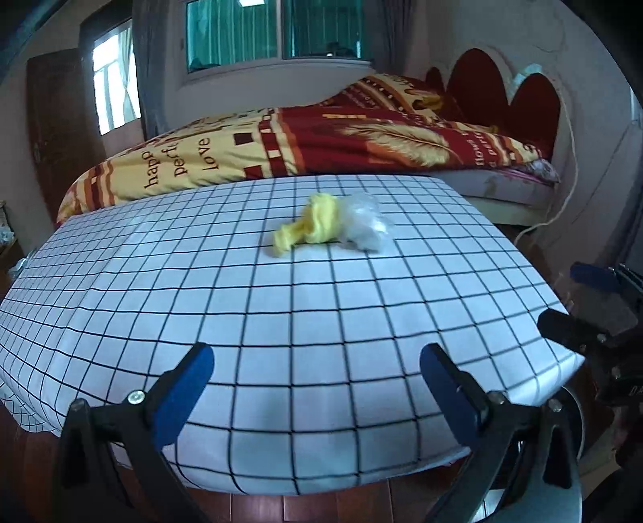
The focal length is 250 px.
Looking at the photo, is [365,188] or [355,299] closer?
[355,299]

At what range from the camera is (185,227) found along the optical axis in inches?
14.77

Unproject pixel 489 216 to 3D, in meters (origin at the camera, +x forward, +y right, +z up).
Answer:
(0.702, 0.627, 0.206)

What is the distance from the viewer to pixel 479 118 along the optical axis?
3.079ft

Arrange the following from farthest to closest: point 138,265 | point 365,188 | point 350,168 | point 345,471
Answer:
point 350,168
point 365,188
point 138,265
point 345,471

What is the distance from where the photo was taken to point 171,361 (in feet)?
0.62

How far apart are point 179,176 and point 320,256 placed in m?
0.47

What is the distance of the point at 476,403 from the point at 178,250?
378mm

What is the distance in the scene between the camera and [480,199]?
0.65m

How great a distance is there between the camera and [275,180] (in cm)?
51.5

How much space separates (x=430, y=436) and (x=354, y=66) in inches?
87.07

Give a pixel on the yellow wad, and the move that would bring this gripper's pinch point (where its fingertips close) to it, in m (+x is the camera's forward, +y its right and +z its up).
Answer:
(308, 225), offset (0.159, -0.008, 0.092)

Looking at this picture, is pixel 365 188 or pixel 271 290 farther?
pixel 365 188

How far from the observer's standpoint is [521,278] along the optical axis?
24.8cm

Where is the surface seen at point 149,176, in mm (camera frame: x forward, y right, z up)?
(512, -445, 263)

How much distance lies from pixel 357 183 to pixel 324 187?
0.245 ft

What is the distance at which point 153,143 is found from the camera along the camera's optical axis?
770 millimetres

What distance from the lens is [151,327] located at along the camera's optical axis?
0.22 meters
